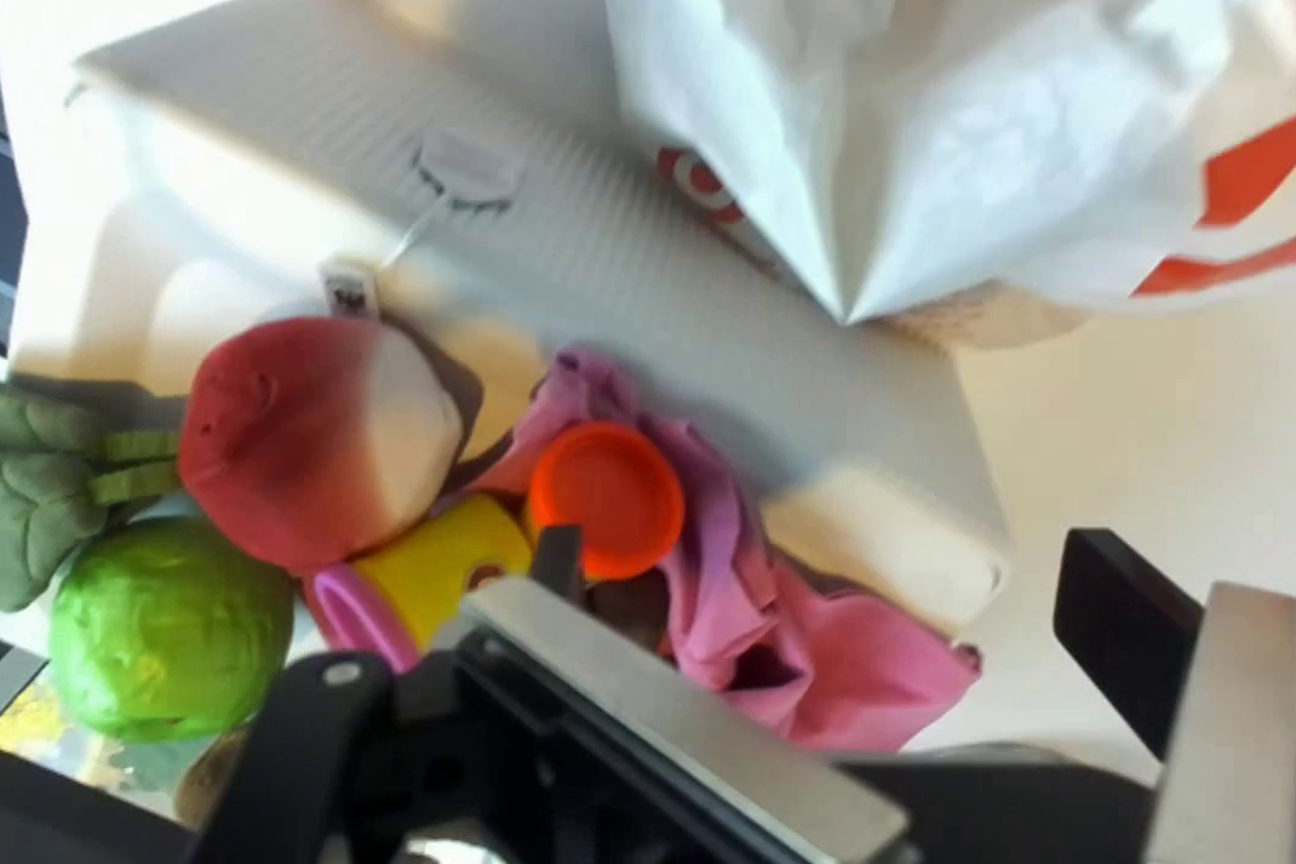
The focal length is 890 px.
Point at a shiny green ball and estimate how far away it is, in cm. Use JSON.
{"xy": [171, 613], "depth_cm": 29.7}
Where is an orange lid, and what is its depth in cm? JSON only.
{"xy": [601, 484], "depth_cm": 28.5}
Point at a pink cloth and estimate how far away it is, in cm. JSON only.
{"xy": [832, 668], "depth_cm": 33.5}
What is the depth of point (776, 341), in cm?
34.6
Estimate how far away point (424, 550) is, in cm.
27.0
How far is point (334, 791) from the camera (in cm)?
8.3
